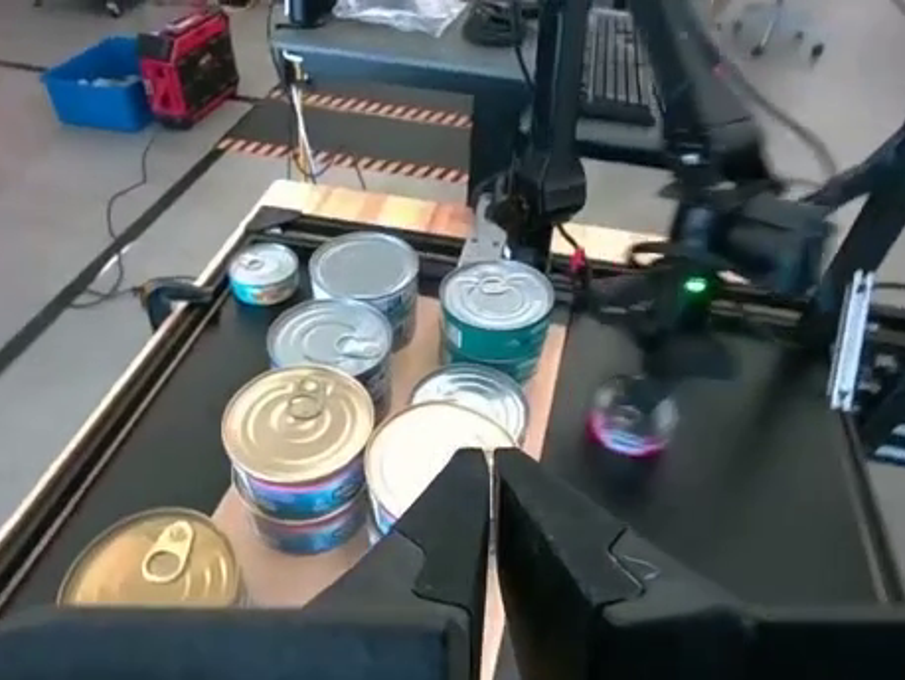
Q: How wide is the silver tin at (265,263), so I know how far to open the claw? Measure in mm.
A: 81 mm
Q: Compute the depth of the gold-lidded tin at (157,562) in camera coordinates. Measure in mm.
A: 327 mm
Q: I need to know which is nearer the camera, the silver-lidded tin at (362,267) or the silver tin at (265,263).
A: the silver-lidded tin
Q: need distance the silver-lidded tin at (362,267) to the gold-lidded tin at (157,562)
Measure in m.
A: 0.264 m
